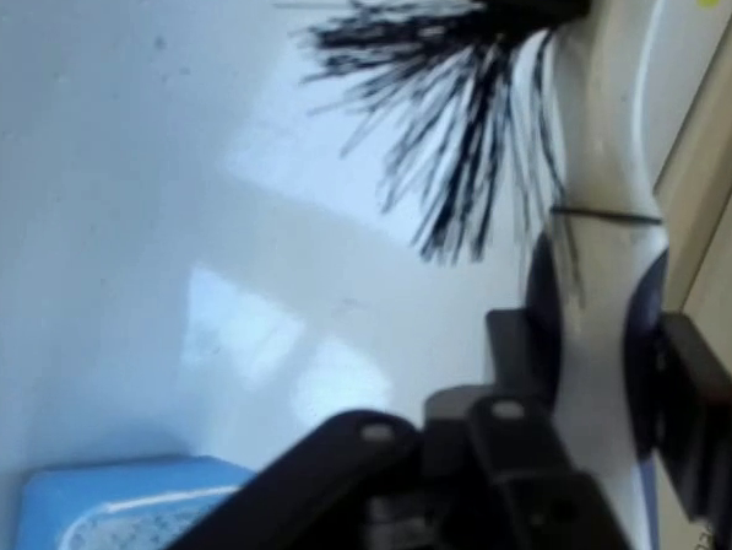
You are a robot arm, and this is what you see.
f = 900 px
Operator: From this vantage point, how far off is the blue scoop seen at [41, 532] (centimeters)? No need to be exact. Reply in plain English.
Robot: The blue scoop seen at [41, 532] appears at a camera distance of 19 cm.
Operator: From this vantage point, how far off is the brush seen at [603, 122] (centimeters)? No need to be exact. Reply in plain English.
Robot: The brush seen at [603, 122] appears at a camera distance of 15 cm.
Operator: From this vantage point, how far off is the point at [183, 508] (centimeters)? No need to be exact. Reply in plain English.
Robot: The point at [183, 508] appears at a camera distance of 20 cm.
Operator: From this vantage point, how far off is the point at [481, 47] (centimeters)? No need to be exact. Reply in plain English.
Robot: The point at [481, 47] appears at a camera distance of 17 cm.
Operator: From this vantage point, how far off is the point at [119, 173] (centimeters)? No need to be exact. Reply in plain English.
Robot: The point at [119, 173] appears at a camera distance of 20 cm.
